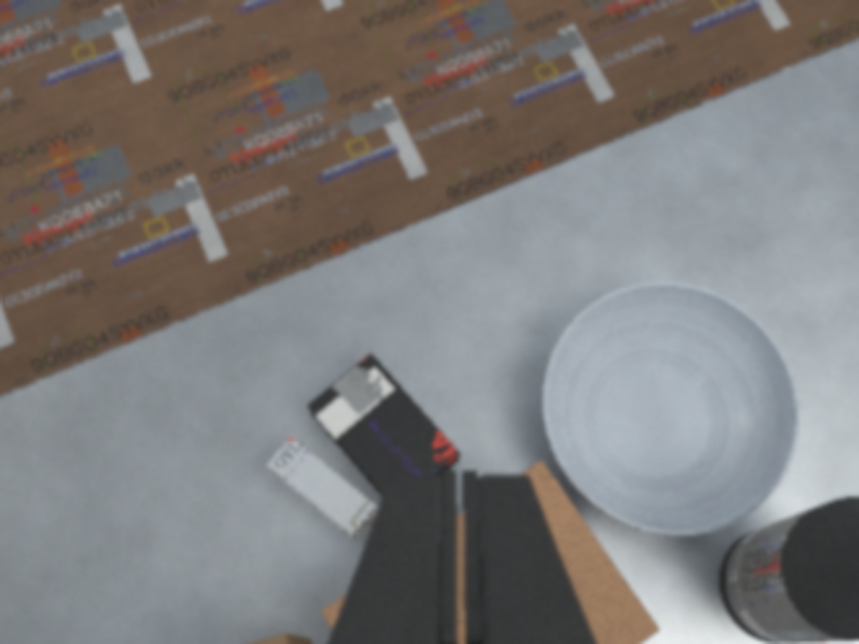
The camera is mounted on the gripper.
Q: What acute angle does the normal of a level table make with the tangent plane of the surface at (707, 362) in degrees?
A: 53
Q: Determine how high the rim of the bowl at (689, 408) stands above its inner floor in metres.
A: 0.041
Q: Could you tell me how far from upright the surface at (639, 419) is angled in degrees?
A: 90
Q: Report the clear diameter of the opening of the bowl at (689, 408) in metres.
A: 0.125
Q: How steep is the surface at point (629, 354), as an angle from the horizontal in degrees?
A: 34
